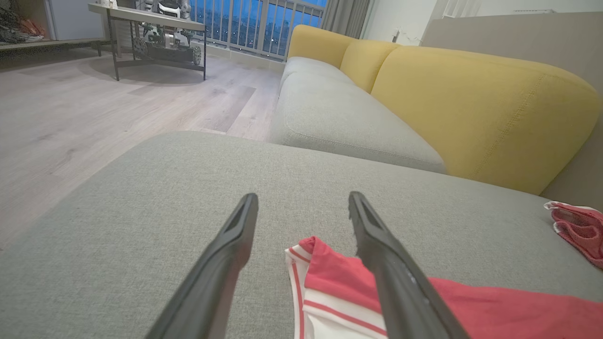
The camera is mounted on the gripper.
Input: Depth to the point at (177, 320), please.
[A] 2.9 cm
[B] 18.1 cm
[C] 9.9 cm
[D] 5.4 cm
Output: D
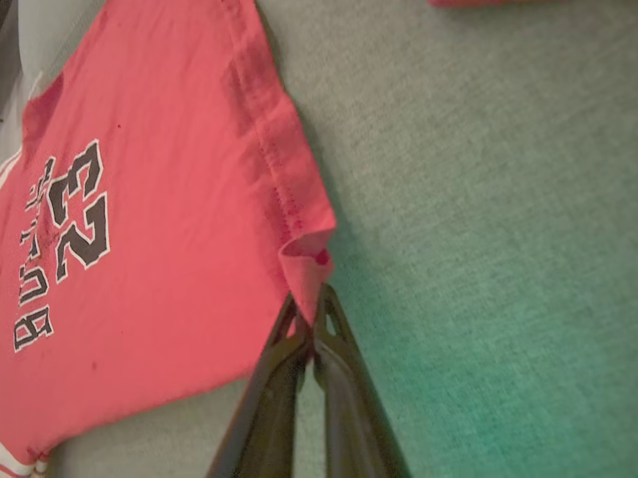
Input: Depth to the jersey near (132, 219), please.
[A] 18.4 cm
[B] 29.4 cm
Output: A
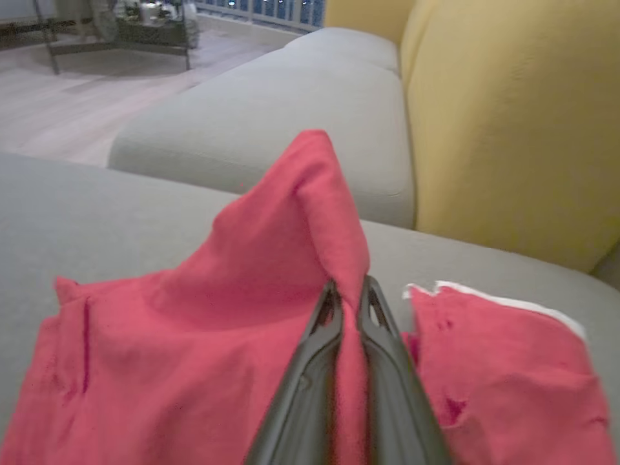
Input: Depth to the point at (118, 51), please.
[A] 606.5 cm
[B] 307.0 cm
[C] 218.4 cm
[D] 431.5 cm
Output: C
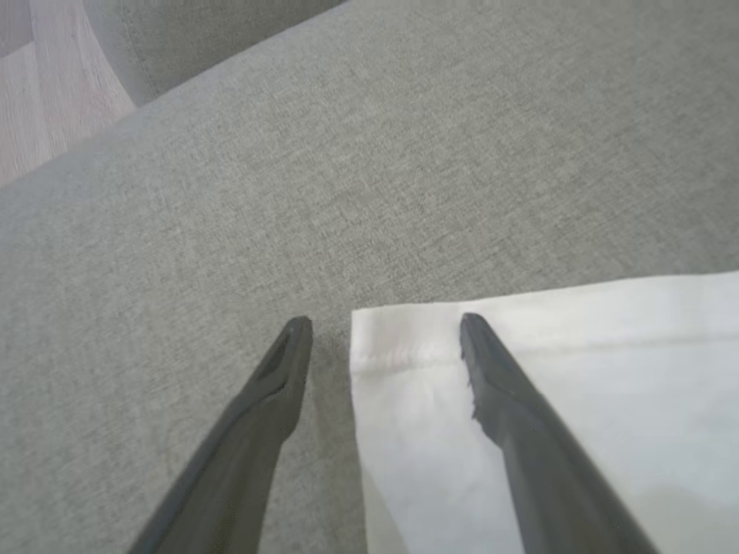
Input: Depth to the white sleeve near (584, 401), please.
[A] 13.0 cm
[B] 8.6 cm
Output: B
